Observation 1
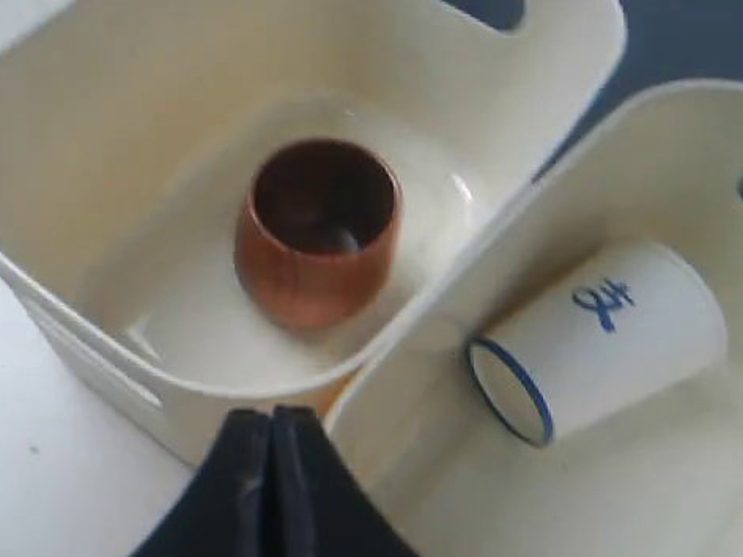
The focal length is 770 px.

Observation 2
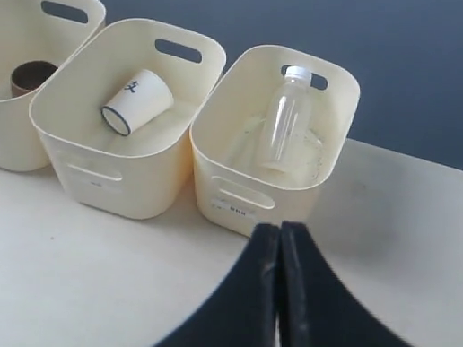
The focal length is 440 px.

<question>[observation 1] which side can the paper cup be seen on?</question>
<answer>Right.</answer>
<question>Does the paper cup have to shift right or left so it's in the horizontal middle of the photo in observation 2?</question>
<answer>Right.</answer>
